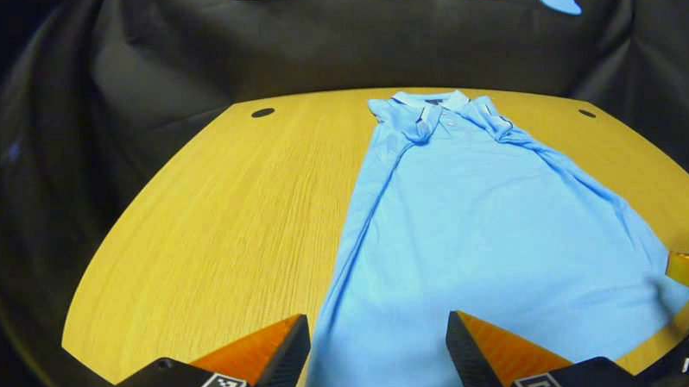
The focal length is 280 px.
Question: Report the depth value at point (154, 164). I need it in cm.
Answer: Approximately 68.7 centimeters

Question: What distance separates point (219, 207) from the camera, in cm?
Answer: Approximately 31.5 centimeters

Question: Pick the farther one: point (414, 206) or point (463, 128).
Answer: Point (463, 128)

